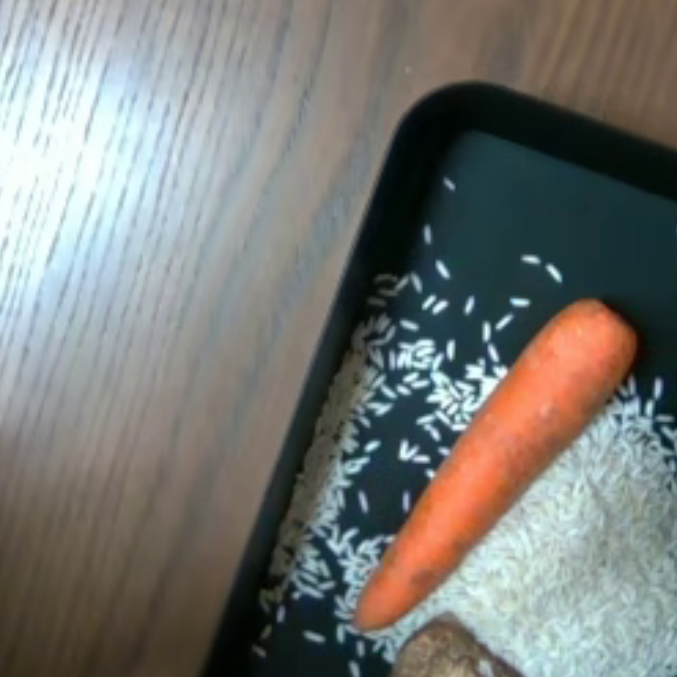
From end to end, how long is the carrot near [549, 396], in cm? Just the number.
Answer: 13.5
Looking at the carrot near [549, 396], how wide is it, in cm? Just the number.
Answer: 2.7
